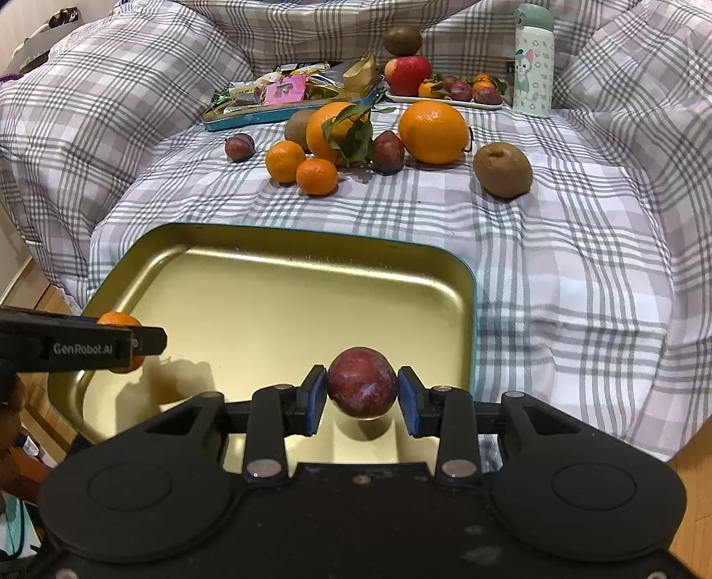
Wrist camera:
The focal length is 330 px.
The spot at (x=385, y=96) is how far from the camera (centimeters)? 48.0
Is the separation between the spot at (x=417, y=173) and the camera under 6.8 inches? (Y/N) N.
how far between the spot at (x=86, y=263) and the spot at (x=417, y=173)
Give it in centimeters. 51.0
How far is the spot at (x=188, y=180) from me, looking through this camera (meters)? 0.375
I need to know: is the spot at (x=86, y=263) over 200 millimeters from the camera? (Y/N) Y.
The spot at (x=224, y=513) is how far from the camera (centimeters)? 4.2
